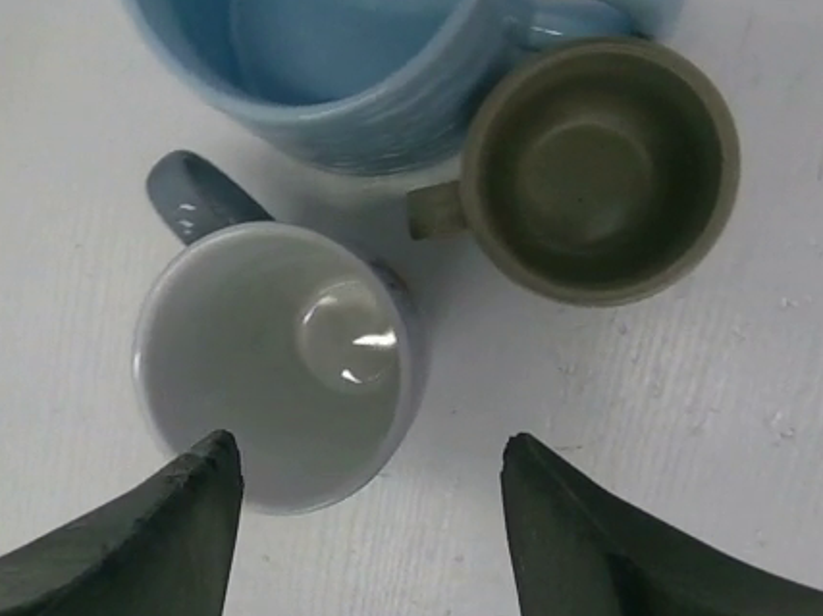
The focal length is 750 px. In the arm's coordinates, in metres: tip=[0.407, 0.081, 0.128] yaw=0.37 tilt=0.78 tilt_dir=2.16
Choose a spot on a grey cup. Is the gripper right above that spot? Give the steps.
Grey cup: pixel (276, 362)
Going straight down, the gripper lands at: (394, 422)
Error right in the picture ≈ -0.052 m
Error up in the picture ≈ 0.004 m
Picture right, in the arm's axes = (cos(yaw), sin(yaw)) = (cos(0.37), sin(0.37)) = (0.932, 0.362)
Picture up, in the arm's axes = (-sin(yaw), cos(yaw)) = (-0.362, 0.932)
Move = error right * picture right + error up * picture up = -0.052 * (0.932, 0.362) + 0.004 * (-0.362, 0.932) = (-0.050, -0.015) m
New position = tip + move = (0.407, 0.081) + (-0.050, -0.015) = (0.357, 0.066) m
Length of the move = sqrt((-0.050)^2 + (-0.015)^2) = 0.052 m
Lined up (within 0.02 m)? 0.052 >= 0.02, so no
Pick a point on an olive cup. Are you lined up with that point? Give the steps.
Olive cup: pixel (598, 170)
Going straight down, the gripper lands at: (394, 422)
Error right in the picture ≈ 0.049 m
Error up in the picture ≈ 0.065 m
Picture right, in the arm's axes = (cos(yaw), sin(yaw)) = (cos(0.37), sin(0.37)) = (0.932, 0.362)
Picture up, in the arm's axes = (-sin(yaw), cos(yaw)) = (-0.362, 0.932)
Move = error right * picture right + error up * picture up = 0.049 * (0.932, 0.362) + 0.065 * (-0.362, 0.932) = (0.022, 0.078) m
New position = tip + move = (0.407, 0.081) + (0.022, 0.078) = (0.429, 0.159) m
Length of the move = sqrt(0.022^2 + 0.078^2) = 0.081 m
Lined up (within 0.02 m)? 0.081 >= 0.02, so no
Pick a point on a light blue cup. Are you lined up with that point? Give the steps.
Light blue cup: pixel (318, 6)
Going straight down, the gripper lands at: (394, 422)
Error right in the picture ≈ -0.040 m
Error up in the picture ≈ 0.118 m
Picture right, in the arm's axes = (cos(yaw), sin(yaw)) = (cos(0.37), sin(0.37)) = (0.932, 0.362)
Picture up, in the arm's axes = (-sin(yaw), cos(yaw)) = (-0.362, 0.932)
Move = error right * picture right + error up * picture up = -0.040 * (0.932, 0.362) + 0.118 * (-0.362, 0.932) = (-0.080, 0.095) m
New position = tip + move = (0.407, 0.081) + (-0.080, 0.095) = (0.327, 0.176) m
Length of the move = sqrt((-0.080)^2 + 0.095^2) = 0.124 m
Lined up (within 0.02 m)? 0.124 >= 0.02, so no
